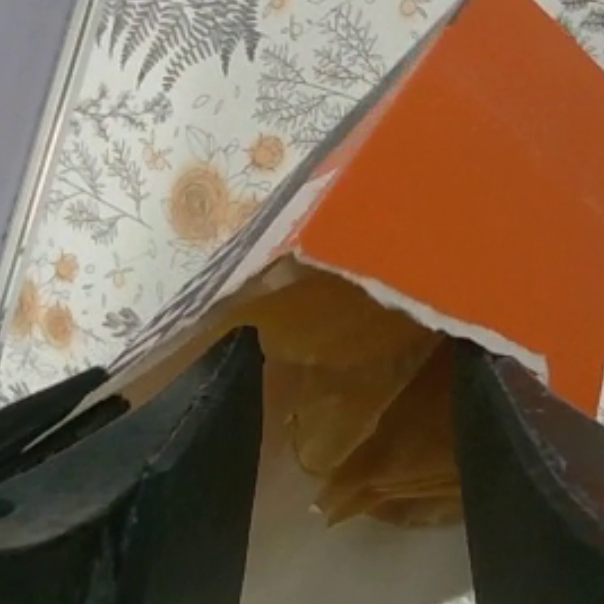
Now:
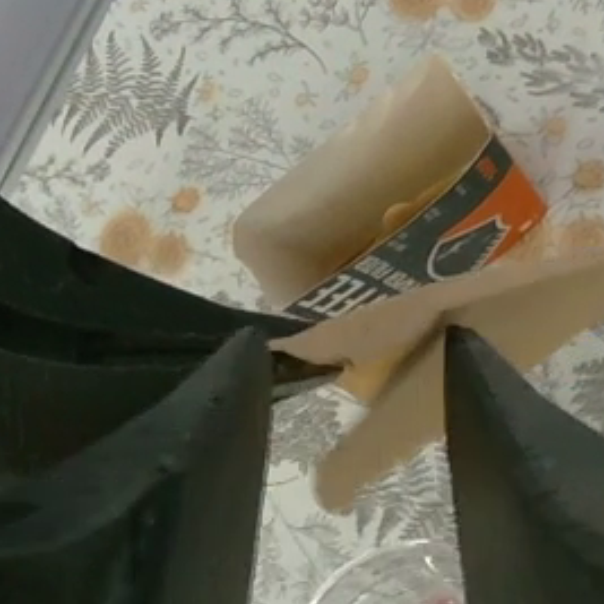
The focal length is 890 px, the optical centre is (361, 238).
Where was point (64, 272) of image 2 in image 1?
moved
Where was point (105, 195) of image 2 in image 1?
[169, 142]
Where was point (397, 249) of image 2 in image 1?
hidden
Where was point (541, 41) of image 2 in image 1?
out of view
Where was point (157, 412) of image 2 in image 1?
on the gripper
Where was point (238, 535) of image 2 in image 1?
on the gripper
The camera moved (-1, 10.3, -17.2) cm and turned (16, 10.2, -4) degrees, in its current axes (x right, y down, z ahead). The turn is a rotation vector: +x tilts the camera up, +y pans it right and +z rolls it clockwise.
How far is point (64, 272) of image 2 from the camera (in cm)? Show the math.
Same point in image 1: it moved, so can't triangulate
Depth by eye ≈ 15.4 cm
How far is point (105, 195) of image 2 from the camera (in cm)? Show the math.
Same point in image 1: (169, 142)
Lens distortion: small
Corrected for the turn = (169, 142) rotated by (-16, -10.2, 4) degrees = (-9, 375)
Parallax in y = 375 − 195 = 180 px
Pixels from centre = 375 − 238 = 137 px
Depth = (focal length × move down − pixels from centre × move ahead) / parallax = (890 × 10.3 − 137 × (-17.2)) / 180 = (9167 − (-2356.4)) / 180 = 11523.4 / 180 = 64.0 cm
